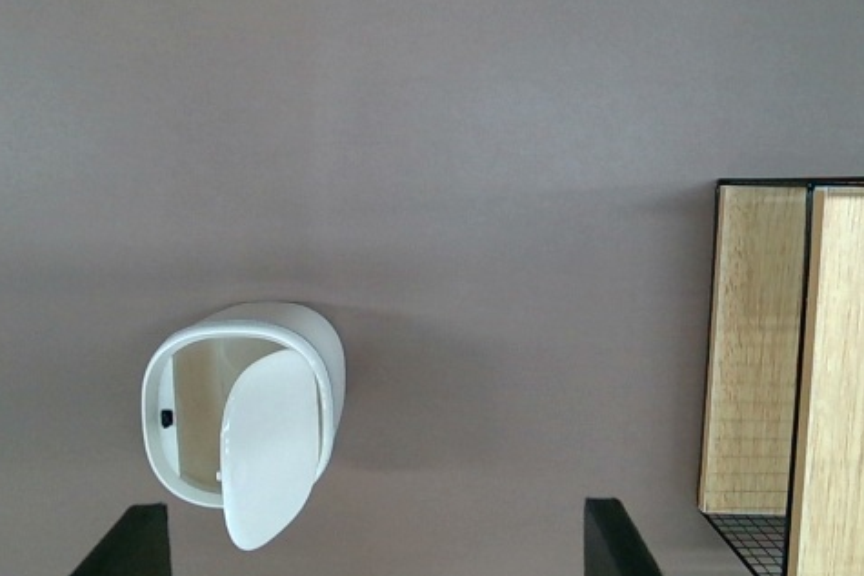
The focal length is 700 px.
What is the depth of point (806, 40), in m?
0.586
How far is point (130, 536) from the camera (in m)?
0.123
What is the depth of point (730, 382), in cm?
59.8
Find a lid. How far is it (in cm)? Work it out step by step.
Location: (271, 404)
Opposite edges: (270, 355), (270, 538)
Size in pixels = 538 - 355 = 183 px
Actual size ≈ 11.4 cm
Distance = focal length · actual size / size in pixels = 700 · 11.4 / 183 = 43.6 cm
